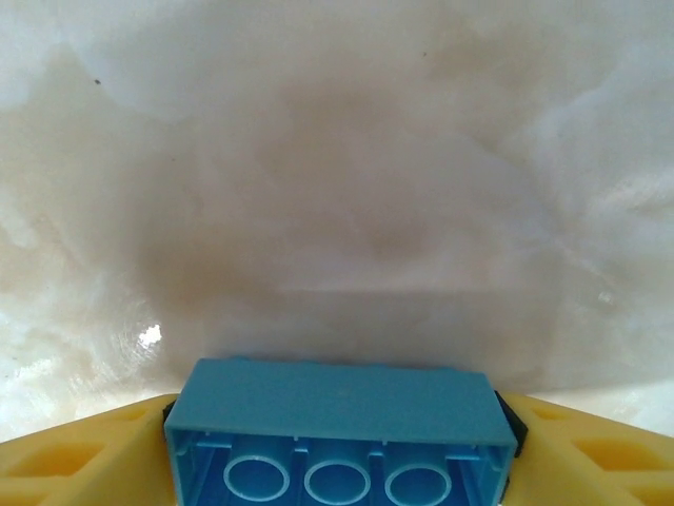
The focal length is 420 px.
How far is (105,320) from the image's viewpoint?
0.09 m

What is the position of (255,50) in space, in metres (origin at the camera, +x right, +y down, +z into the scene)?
(-0.014, -0.035, 0.070)

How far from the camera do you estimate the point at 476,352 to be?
9.4 cm

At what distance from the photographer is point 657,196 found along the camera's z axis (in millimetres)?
79

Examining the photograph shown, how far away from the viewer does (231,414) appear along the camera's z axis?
3.08 inches

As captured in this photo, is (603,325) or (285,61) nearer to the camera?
(285,61)

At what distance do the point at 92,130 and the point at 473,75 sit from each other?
0.07 m

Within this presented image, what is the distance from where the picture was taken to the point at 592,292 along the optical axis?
0.288ft

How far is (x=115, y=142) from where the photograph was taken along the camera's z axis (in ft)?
0.25

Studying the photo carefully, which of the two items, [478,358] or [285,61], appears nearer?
[285,61]

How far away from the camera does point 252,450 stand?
0.258ft

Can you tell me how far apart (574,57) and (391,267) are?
0.161ft

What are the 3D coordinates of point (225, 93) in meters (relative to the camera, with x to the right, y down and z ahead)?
(-0.020, -0.029, 0.073)

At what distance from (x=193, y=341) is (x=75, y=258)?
0.03 metres

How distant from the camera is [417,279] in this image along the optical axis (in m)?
0.09

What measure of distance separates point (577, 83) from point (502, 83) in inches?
0.51

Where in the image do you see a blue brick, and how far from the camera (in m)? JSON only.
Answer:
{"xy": [337, 432], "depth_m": 0.076}
